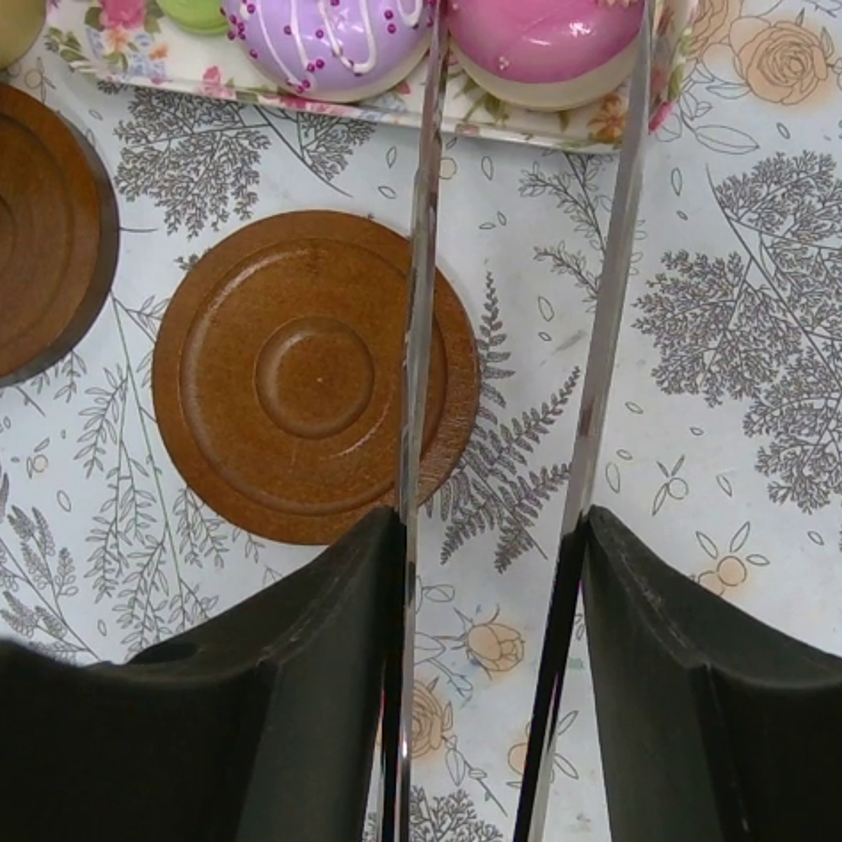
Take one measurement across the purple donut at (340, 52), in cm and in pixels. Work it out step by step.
Physical size ≈ 5.4 cm
Edges: (246, 51), (425, 51)
Size in pixels = 425 - 246 = 179 px
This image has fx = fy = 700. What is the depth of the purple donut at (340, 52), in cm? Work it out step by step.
Distance from the camera = focal length · physical size / size in pixels = 700 · 5.4 / 179 = 21.1 cm
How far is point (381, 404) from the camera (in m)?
0.23
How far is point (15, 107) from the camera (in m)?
0.24
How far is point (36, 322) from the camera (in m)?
0.24
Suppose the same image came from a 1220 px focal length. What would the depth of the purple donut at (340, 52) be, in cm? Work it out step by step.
Distance from the camera = focal length · physical size / size in pixels = 1220 · 5.4 / 179 = 36.8 cm
